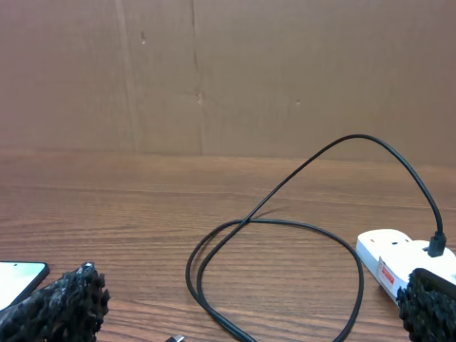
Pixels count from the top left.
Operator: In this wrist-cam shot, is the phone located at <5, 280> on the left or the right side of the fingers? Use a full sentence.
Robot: To grasp the phone located at <5, 280>, the jaws have to slide left.
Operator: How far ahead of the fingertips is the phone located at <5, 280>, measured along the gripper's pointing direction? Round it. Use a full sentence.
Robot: Only counting the approach direction, the phone located at <5, 280> is forward of the fingertip plane by 0.17 meters.
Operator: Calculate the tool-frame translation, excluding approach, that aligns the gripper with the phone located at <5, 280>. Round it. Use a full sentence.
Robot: Aligning the claw with the phone located at <5, 280> in the tool frame takes 0.27 meters left and 0.17 meters down.
